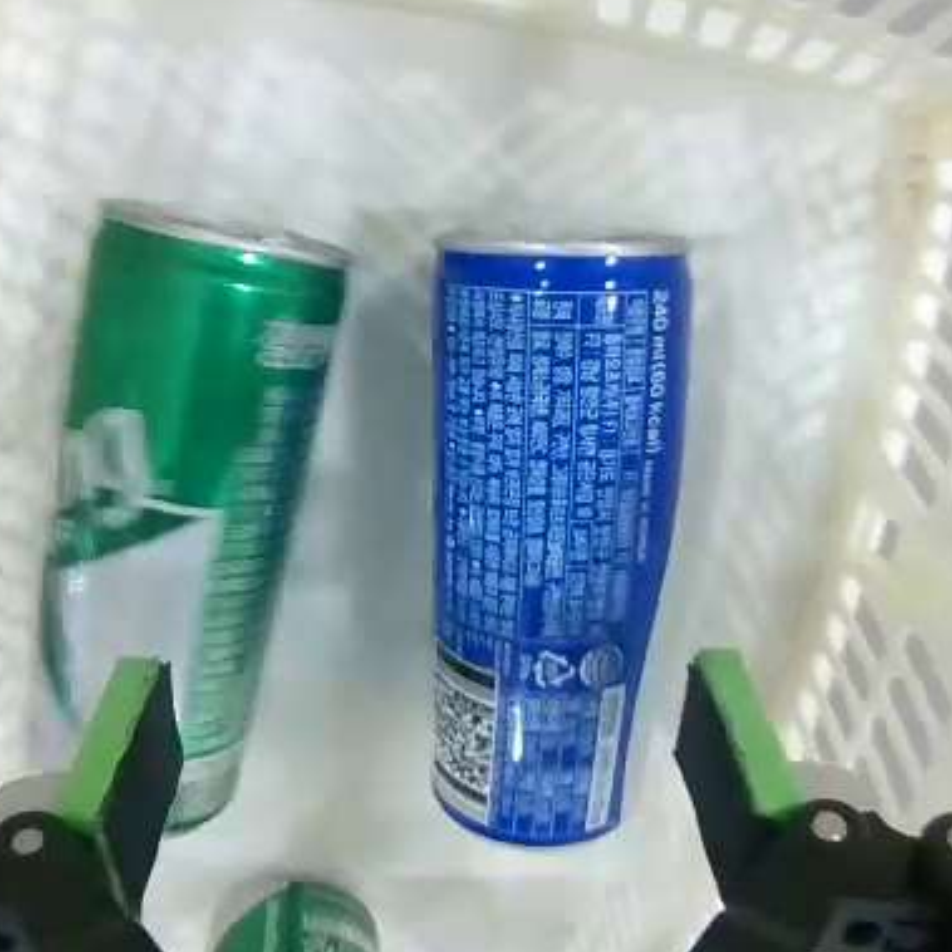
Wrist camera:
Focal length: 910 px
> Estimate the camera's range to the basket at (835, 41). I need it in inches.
about 6.0 inches
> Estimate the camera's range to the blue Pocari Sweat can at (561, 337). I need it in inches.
about 6.0 inches
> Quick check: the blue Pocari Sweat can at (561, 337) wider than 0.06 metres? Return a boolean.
false
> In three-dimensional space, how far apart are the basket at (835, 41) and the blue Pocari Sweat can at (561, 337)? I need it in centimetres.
about 8.5 centimetres
